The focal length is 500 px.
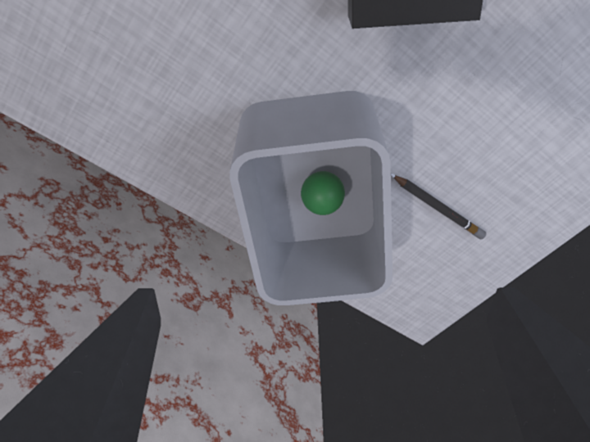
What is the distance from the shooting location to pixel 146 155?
0.455 m

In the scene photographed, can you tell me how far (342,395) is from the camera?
2010 mm

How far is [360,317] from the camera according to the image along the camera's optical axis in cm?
173.7

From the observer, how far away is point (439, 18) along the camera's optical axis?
34.9 centimetres

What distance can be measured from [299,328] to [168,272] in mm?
240

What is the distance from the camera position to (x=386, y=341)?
5.946 ft

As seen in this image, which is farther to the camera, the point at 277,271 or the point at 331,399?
the point at 331,399

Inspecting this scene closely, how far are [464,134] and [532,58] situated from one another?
79 millimetres

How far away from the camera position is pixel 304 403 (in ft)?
2.375

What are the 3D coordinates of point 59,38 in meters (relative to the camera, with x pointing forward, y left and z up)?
(0.392, 0.184, 0.143)

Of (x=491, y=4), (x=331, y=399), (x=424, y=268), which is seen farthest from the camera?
(x=331, y=399)

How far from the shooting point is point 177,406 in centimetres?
59.2

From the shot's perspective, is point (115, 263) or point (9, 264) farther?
point (115, 263)

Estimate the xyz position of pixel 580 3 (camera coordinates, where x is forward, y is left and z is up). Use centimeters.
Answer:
(37.7, -21.5, 16.4)

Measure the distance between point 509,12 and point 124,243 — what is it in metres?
0.557

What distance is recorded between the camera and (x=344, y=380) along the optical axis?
194.9cm

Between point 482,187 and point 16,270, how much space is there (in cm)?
51.8
